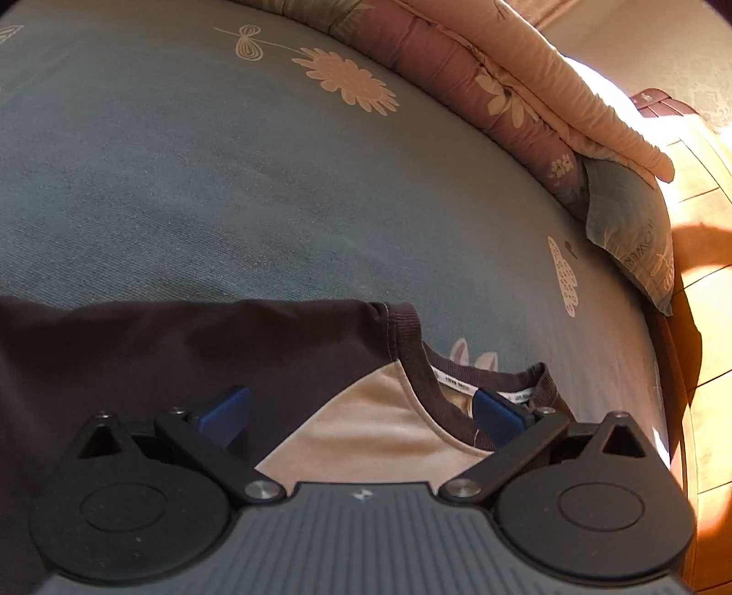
Query: How far away from the viewer does point <220, 380> sit? In cm, please. Number only.
Result: 15.6
Query: Compute the depth of point <456, 273> in camera coordinates. In cm, please. Number only.
Result: 31.2
Query: Please compare point <191, 350> and point <316, 378> and say which is nearer to the camera.
Result: point <191, 350>
Query: Straight-line distance, point <367, 28> to point <164, 377>? In cm, please. Number only.
Result: 56.6
Query: I'm wondering how far point <421, 21> is from point <191, 350>. In cm, please. Number only.
Result: 59.5
Query: Give the depth of point <367, 28> relative to the camera. In cm, please. Number only.
Result: 41.2
